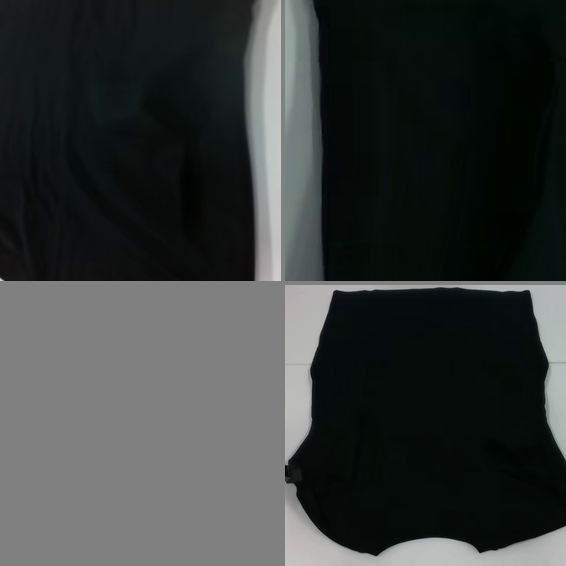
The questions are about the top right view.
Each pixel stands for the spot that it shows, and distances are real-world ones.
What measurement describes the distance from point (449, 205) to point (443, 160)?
0.016 metres

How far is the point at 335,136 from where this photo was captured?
0.249 m

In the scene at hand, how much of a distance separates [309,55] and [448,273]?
0.077 m

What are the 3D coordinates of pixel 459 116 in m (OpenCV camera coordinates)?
(0.011, -0.008, 0.292)

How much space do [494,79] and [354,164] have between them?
87mm

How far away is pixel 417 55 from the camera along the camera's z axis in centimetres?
28.7

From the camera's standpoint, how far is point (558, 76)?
0.316 meters

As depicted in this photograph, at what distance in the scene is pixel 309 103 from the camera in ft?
0.816

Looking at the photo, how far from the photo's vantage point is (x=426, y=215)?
0.855 feet

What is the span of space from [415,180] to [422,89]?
0.117 ft

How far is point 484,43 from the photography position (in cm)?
32.1

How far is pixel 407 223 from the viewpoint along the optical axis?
253 mm

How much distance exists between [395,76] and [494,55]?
0.060 metres

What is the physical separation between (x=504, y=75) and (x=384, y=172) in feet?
0.282

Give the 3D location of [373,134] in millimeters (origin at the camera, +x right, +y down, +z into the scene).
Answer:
(-15, -2, 254)

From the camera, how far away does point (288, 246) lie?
22.4 cm

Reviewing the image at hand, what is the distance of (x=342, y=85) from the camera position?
25.8 centimetres

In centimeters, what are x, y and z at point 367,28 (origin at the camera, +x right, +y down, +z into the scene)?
(-1.9, -3.6, 27.4)
